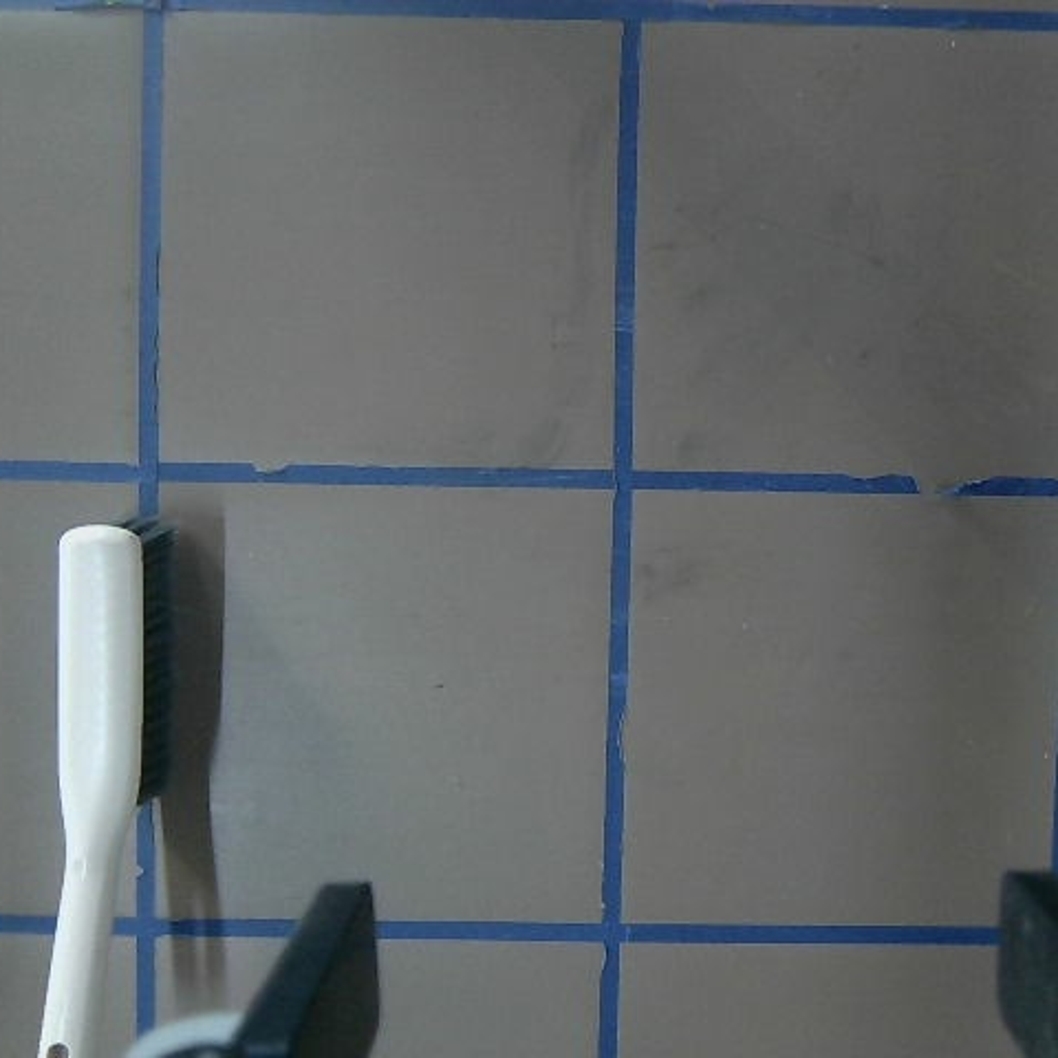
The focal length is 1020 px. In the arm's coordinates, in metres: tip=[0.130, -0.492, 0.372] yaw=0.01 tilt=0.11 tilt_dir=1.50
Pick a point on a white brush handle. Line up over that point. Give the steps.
White brush handle: at (100, 556)
Spot straight below the gripper: (626, 654)
Error right in the picture ≈ -0.243 m
Error up in the picture ≈ 0.054 m
Picture right, in the arm's axes = (cos(yaw), sin(yaw)) = (cos(0.01), sin(0.01)) = (1.000, 0.010)
Picture up, in the arm's axes = (-sin(yaw), cos(yaw)) = (-0.010, 1.000)
Move = error right × picture right + error up × picture up = -0.243 × (1.000, 0.010) + 0.054 × (-0.010, 1.000) = (-0.244, 0.052) m
Goal = tip + move = (0.130, -0.492) + (-0.244, 0.052) = (-0.114, -0.440) m
Length of the move = √((-0.244)² + 0.052²) = 0.249 m
Lined up before moving (within 0.02 m)? 0.249 ≥ 0.02, so no
